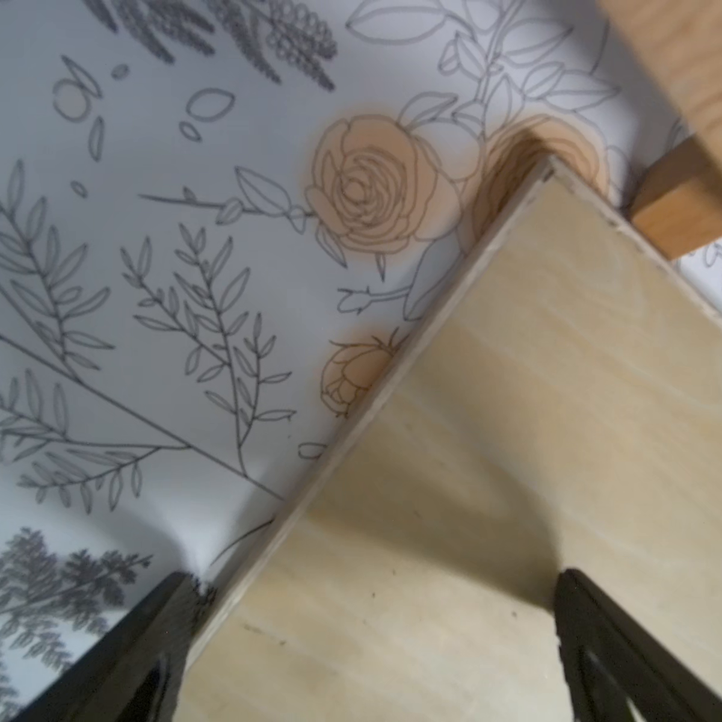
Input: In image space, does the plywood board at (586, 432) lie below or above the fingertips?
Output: above
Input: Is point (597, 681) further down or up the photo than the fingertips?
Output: down
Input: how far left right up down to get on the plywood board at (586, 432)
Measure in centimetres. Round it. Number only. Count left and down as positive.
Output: (-5, -3)
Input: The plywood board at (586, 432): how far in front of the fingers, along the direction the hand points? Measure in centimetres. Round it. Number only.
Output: 2
